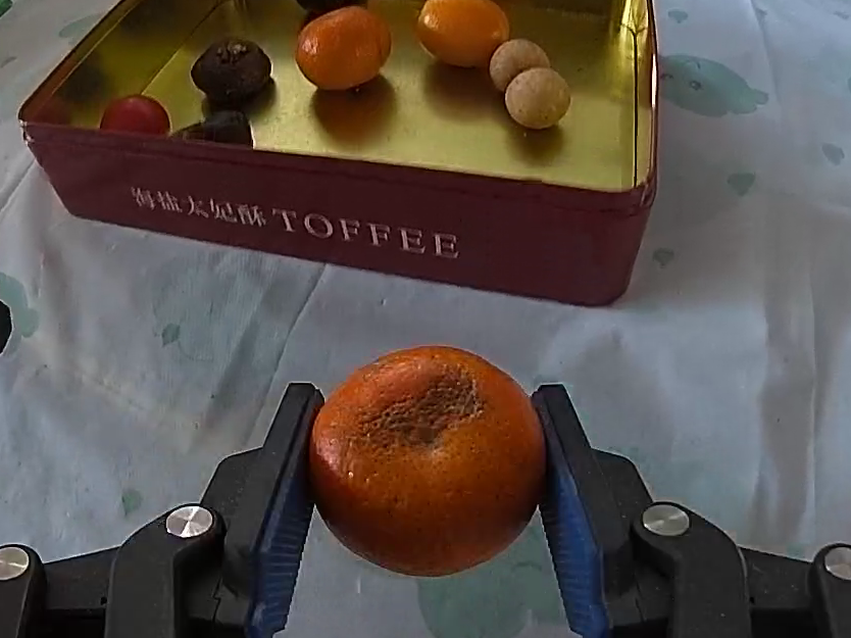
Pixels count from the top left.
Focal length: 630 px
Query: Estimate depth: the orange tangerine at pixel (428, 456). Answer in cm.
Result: ~8.9 cm.
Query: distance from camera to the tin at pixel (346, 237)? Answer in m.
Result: ~0.201 m.
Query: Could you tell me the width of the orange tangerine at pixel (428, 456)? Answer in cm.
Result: ~3.7 cm.
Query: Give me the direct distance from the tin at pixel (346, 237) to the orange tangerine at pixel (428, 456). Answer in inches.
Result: ~4.7 in.
